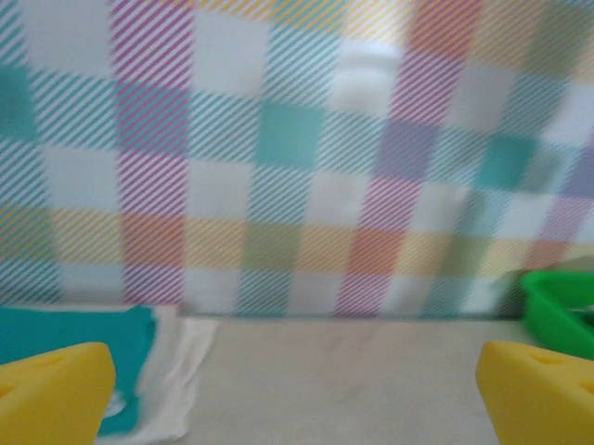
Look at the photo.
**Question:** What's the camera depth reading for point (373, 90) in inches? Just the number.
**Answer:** 18.9

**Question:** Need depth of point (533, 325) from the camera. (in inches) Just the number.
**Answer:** 25.9

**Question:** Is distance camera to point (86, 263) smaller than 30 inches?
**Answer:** yes

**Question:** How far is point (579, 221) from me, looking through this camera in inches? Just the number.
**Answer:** 25.8

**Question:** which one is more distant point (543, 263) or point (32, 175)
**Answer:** point (543, 263)

